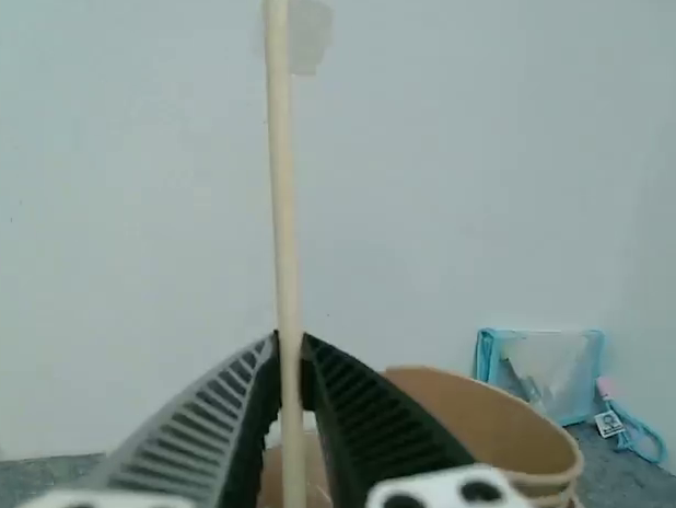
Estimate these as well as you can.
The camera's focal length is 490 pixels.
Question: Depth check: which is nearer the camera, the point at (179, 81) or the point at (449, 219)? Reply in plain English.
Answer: the point at (179, 81)

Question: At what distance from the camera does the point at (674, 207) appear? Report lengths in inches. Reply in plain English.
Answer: I'd say 23.0 inches.

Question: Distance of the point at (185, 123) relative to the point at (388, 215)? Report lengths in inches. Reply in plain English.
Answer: About 8.1 inches.

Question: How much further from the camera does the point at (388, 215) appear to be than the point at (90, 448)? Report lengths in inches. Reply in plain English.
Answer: Estimated 4.0 inches.

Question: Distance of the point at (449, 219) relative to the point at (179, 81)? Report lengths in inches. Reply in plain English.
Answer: roughly 11.3 inches

